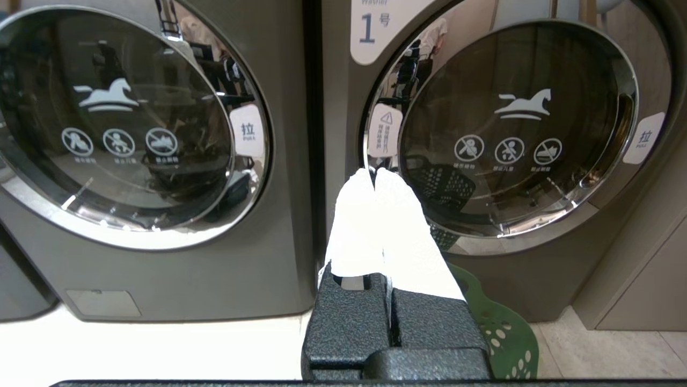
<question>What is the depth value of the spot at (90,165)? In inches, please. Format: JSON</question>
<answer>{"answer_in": 26.0}</answer>
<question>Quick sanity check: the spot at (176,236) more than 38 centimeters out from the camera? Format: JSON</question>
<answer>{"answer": true}</answer>
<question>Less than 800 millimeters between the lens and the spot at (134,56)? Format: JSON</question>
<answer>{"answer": true}</answer>
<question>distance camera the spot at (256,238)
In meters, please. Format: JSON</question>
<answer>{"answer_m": 0.788}</answer>
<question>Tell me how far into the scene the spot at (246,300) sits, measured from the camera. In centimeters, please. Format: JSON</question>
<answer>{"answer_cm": 91.8}</answer>
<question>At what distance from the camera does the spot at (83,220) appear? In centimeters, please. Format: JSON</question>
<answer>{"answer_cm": 71.4}</answer>
